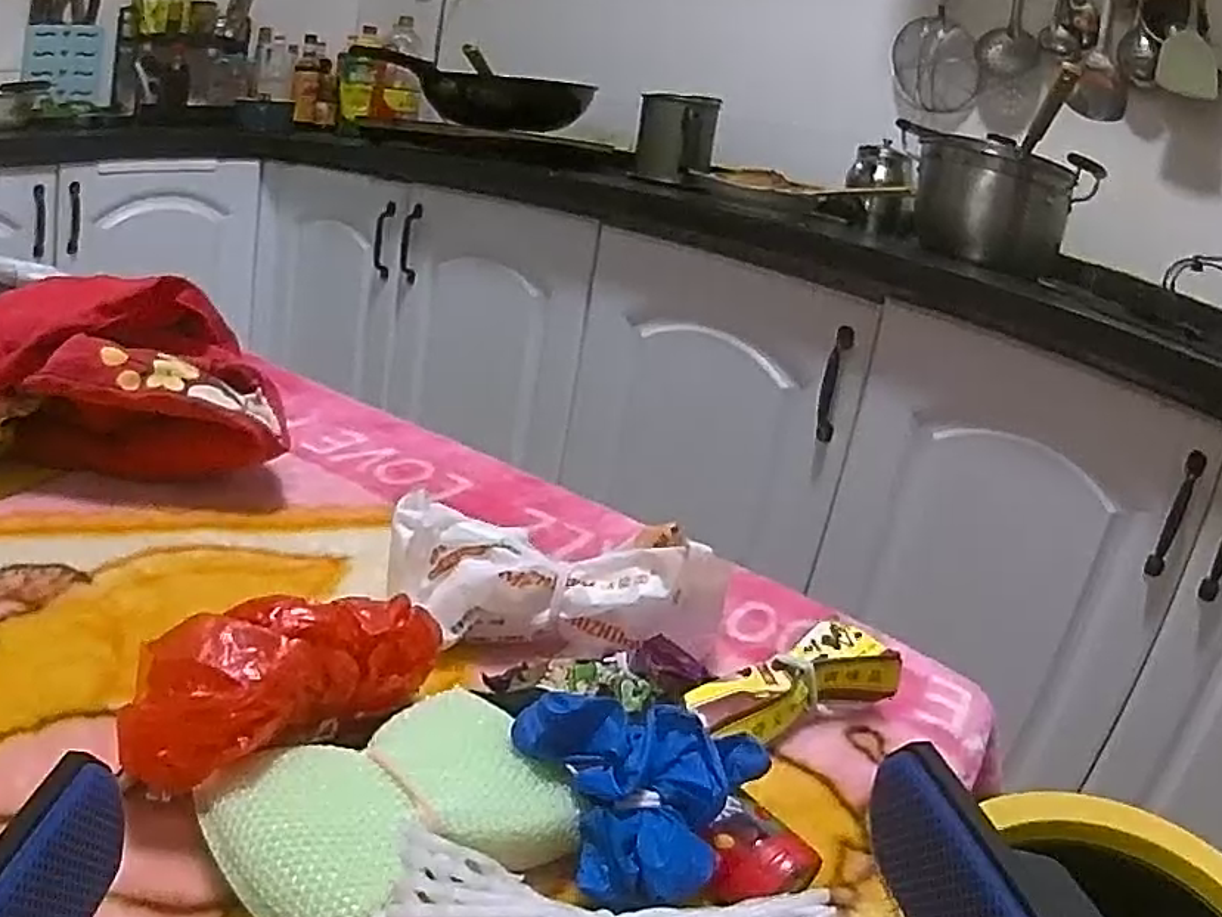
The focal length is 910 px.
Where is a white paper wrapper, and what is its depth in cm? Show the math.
Pixel: (481, 582)
Edges: (390, 559), (720, 613)
Apparent size = √((720 - 390)² + (613 - 559)²) = 334 px
Actual size ≈ 15.2 cm
Depth = focal length × actual size / apparent size = 910 × 15.2 / 334 = 41.4 cm
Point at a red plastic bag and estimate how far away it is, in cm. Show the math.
Pixel: (276, 669)
Edges: (244, 603), (296, 738)
Apparent size = √((296 - 244)² + (738 - 603)²) = 145 px
Actual size ≈ 4.8 cm
Depth = focal length × actual size / apparent size = 910 × 4.8 / 145 = 30.1 cm
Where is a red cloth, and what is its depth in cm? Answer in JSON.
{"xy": [80, 375], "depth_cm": 47.1}
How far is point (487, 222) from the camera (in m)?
1.250
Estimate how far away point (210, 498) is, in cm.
52.9
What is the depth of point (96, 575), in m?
0.430
